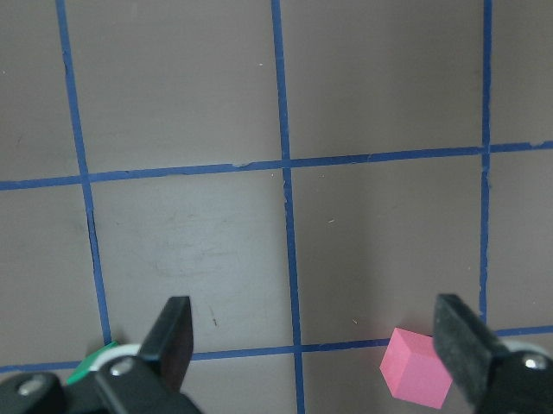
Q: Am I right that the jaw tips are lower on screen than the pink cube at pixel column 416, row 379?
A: No.
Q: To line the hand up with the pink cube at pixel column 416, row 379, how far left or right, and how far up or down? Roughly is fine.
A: The move is 133 millimeters right and 216 millimeters down.
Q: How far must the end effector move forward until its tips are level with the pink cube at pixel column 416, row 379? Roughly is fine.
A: About 262 millimeters along the axis.
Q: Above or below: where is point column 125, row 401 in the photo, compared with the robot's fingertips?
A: Point column 125, row 401 appears below the robot's fingertips in the photo.
